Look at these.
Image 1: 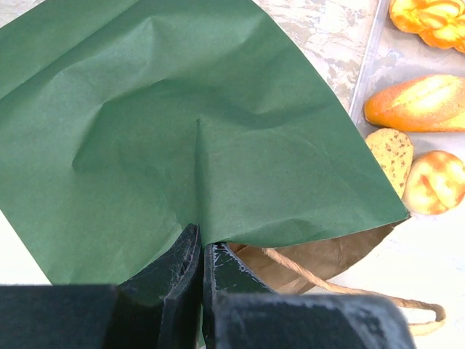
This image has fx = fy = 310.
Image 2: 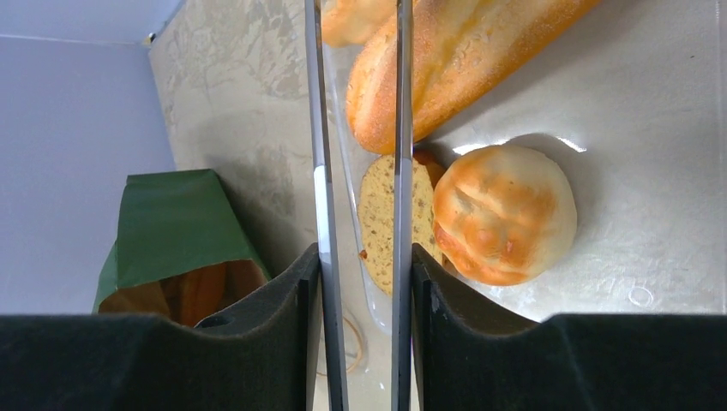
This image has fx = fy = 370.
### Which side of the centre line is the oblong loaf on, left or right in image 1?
right

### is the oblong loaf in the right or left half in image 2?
right

